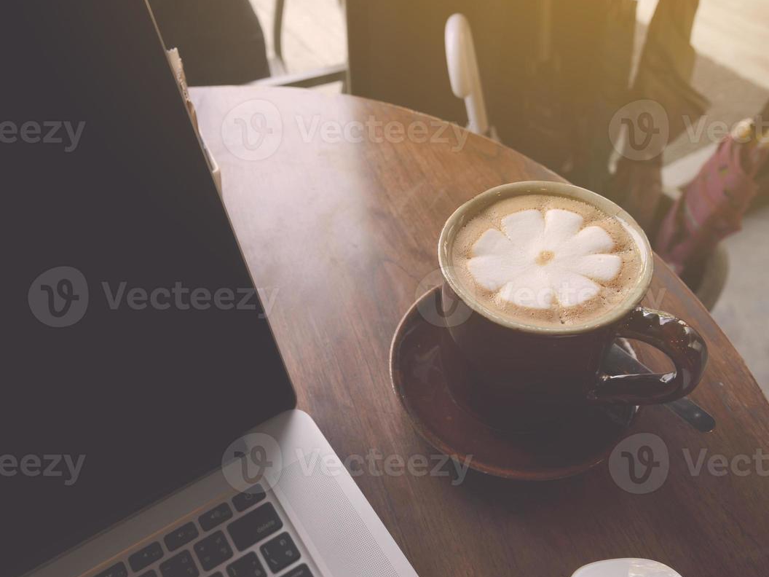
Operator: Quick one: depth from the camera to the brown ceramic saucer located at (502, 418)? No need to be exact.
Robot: 41 centimetres
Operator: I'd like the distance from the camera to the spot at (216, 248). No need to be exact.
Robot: 36 centimetres
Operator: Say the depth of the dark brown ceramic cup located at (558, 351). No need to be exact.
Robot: 36 centimetres
